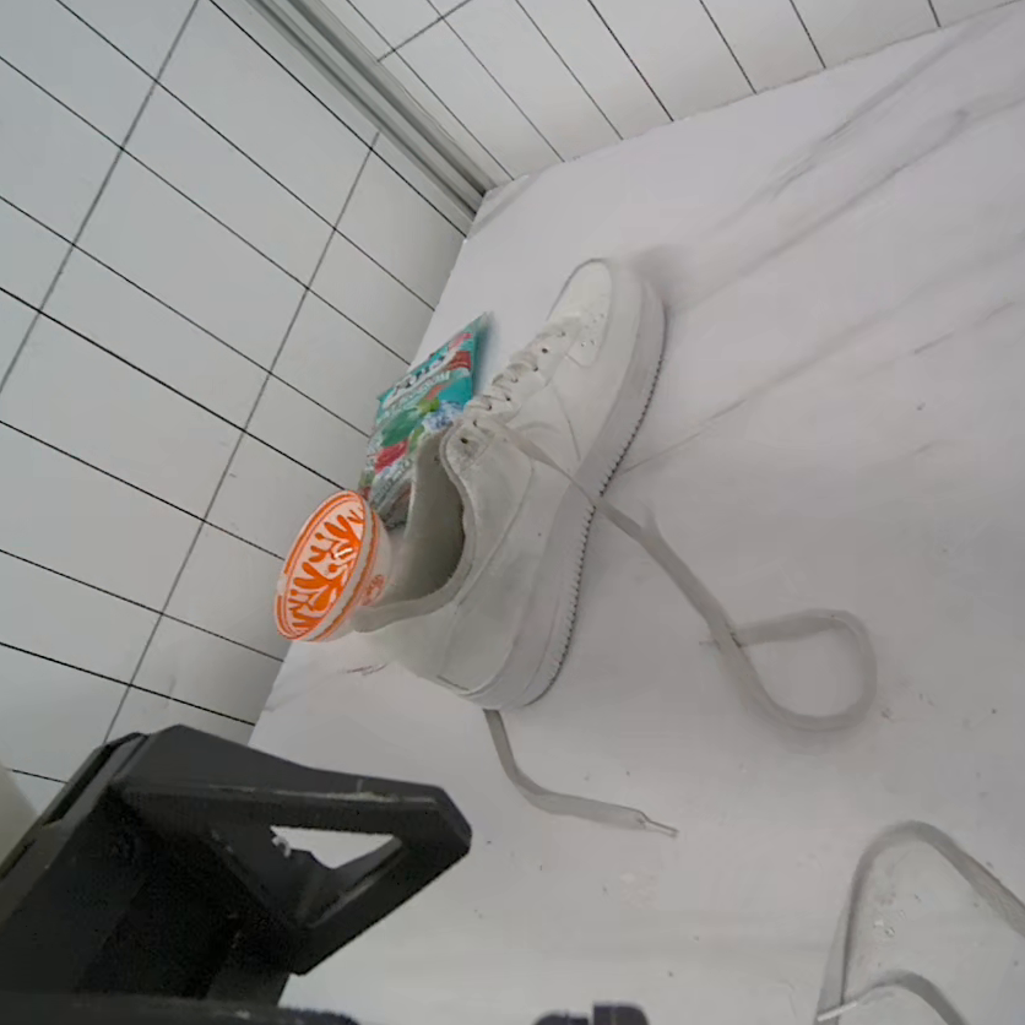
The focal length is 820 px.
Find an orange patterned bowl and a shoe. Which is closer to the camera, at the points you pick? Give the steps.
Orange patterned bowl: at (339, 563), depth ~ 63.6 cm
Shoe: at (477, 603), depth ~ 44.4 cm
Depths: 44.4 < 63.6
Closer: shoe
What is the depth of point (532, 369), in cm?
48.1
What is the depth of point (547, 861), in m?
0.442
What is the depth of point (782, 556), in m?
0.411
